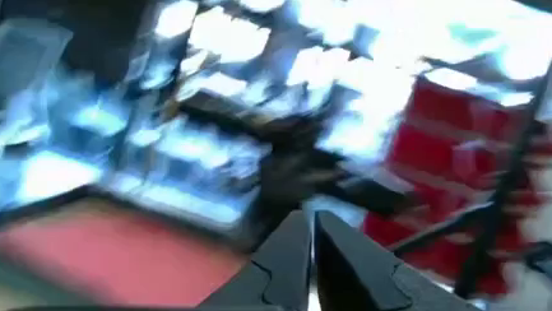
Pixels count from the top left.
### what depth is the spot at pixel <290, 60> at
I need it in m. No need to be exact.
3.0 metres

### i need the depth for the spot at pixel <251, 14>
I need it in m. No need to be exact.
3.0 metres

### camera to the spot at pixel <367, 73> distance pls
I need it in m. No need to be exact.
3.1 metres

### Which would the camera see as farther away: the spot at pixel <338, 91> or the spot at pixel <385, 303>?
the spot at pixel <338, 91>

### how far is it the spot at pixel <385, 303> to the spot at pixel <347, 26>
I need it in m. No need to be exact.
3.1 metres

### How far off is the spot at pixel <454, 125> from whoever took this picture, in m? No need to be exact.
3.0 metres

